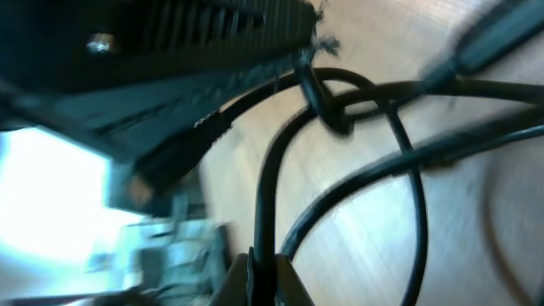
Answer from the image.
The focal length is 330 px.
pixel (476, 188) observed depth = 0.163 metres
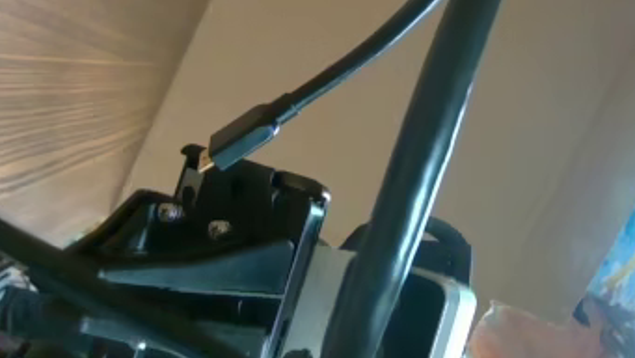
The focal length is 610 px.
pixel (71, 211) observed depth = 0.790 metres
